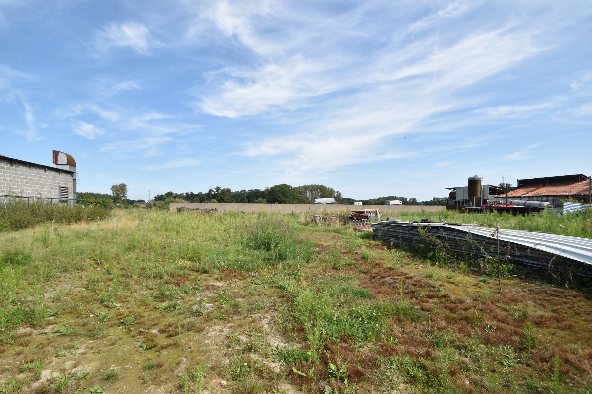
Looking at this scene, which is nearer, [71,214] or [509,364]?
[509,364]

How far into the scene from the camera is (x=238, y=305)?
458 cm

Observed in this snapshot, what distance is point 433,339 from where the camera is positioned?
10.9 ft

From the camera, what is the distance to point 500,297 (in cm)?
457

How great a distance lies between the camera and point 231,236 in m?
10.4

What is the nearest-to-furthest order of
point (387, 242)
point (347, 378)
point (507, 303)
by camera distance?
1. point (347, 378)
2. point (507, 303)
3. point (387, 242)

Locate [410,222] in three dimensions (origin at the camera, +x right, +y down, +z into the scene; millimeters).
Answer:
(3850, 867, 9484)

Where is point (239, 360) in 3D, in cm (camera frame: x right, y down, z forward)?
(-60, 174, 301)

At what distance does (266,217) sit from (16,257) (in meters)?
9.36

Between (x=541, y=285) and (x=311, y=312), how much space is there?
172 inches

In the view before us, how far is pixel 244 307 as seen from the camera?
14.6 ft

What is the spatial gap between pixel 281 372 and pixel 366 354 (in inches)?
37.9

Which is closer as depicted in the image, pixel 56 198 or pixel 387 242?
pixel 387 242

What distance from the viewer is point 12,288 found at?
496cm

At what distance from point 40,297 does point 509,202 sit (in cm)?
3941

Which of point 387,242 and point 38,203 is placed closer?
point 387,242

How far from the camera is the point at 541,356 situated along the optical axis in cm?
290

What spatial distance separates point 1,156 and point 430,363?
21.9 m

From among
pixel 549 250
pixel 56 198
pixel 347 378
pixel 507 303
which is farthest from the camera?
pixel 56 198

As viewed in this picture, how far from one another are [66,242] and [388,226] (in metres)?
10.5

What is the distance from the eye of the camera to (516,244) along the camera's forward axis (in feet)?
20.1

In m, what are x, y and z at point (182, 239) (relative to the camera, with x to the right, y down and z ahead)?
(-3.78, 1.41, 9.41)

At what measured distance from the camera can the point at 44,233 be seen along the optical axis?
27.0ft
